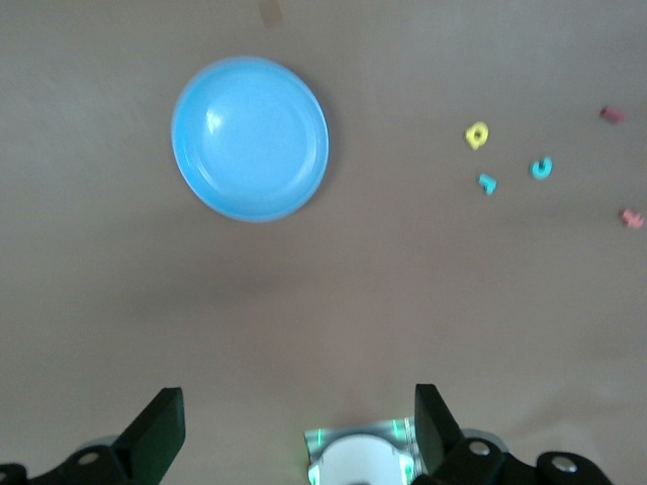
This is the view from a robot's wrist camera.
### Which way is the blue plate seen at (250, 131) from the gripper, left or right?
left

### What's the approach distance from the fingertips to the blue plate? Use m.
roughly 0.360 metres

